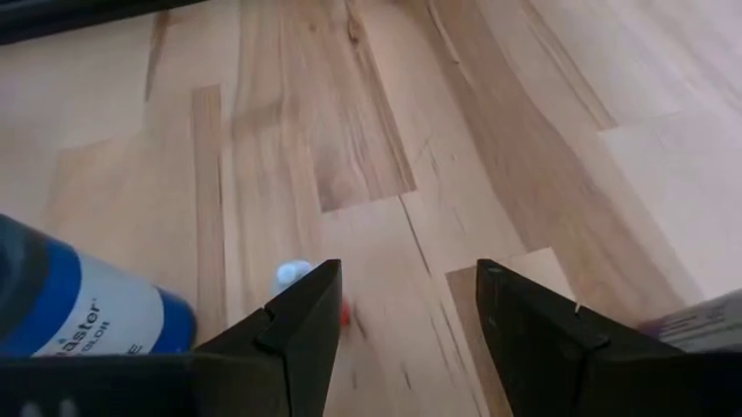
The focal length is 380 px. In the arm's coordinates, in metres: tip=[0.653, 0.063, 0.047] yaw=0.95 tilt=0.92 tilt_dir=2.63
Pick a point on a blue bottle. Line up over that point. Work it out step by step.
Blue bottle: pixel (81, 306)
Spot straight below the gripper: (420, 313)
Error right in the image ~ -0.084 m
Error up in the image ~ -0.013 m
Image right, in the arm's axes = (cos(yaw), sin(yaw)) = (cos(0.95), sin(0.95)) = (0.582, 0.813)
Image up, in the arm's axes = (-sin(yaw), cos(yaw)) = (-0.813, 0.582)
Move = error right * image right + error up * image up = -0.084 * (0.582, 0.813) + (-0.013) * (-0.813, 0.582) = (-0.038, -0.076) m
Target = tip + move = (0.653, 0.063) + (-0.038, -0.076) = (0.615, -0.013) m
Distance to move = sqrt((-0.038)**2 + (-0.076)**2) = 0.085 m
Lined up before moving (within 0.02 m)? 0.085 >= 0.02, so no
